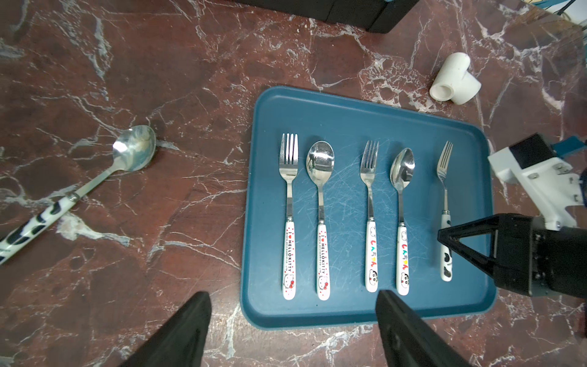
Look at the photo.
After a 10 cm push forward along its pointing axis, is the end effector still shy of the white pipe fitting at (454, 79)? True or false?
true
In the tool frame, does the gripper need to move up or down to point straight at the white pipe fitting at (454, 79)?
To aim directly at the white pipe fitting at (454, 79), the end effector must shift, in its own frame, up.
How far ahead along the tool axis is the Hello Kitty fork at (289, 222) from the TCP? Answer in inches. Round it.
To be level with the Hello Kitty fork at (289, 222), the gripper must still advance 5 in.
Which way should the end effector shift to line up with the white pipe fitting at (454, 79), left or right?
With respect to the fingers, the white pipe fitting at (454, 79) is located on the right.
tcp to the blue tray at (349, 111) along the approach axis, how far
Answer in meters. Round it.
The fingertips would come level with the blue tray at (349, 111) after a forward move of 0.24 m.
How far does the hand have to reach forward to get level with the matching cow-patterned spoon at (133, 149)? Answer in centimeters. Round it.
The forward distance from the fingertips along the gripper's pointing direction to the matching cow-patterned spoon at (133, 149) is 13 cm.
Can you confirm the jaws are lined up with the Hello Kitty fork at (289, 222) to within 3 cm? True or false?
false
